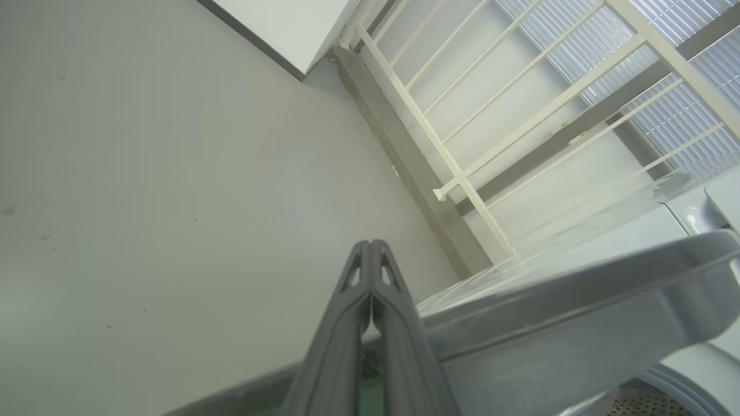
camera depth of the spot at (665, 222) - 31.3 cm
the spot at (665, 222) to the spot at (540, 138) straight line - 81.0 cm
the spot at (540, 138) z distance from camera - 102.8 cm
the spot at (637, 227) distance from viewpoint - 32.8 cm
